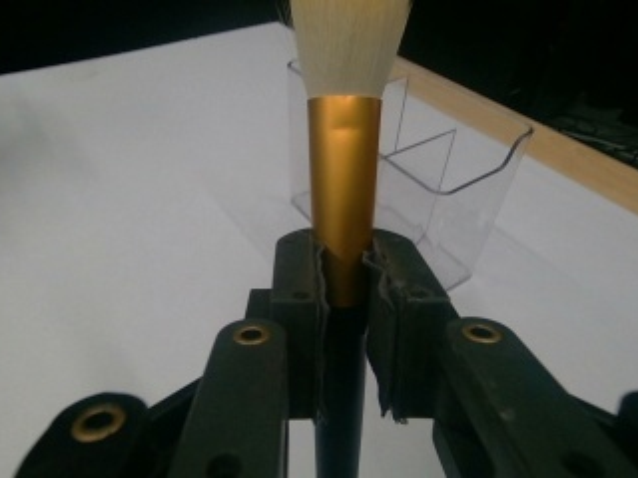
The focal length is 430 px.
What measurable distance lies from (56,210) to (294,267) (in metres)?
0.291

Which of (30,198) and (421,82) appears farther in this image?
(30,198)

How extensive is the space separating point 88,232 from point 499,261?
0.906ft

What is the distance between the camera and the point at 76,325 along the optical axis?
237mm

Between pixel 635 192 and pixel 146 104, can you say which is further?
pixel 146 104

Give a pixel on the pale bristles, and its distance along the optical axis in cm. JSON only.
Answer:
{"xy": [345, 38], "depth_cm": 7.7}

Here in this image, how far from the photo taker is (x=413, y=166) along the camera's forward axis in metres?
0.234

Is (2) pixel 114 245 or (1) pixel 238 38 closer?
(2) pixel 114 245

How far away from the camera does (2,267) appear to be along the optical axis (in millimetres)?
265

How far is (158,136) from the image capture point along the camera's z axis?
0.382 metres

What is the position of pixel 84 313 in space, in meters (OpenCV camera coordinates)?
(-0.135, 0.043, 0.243)

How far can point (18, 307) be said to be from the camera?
0.802 ft

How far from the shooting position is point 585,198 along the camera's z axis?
13.33 inches

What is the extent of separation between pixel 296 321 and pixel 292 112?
0.720ft

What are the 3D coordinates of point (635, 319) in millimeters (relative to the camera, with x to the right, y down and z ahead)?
(183, 47, 257)

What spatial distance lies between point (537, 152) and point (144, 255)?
0.365 metres

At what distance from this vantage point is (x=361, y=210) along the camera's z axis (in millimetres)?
87

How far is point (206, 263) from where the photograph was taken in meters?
0.275
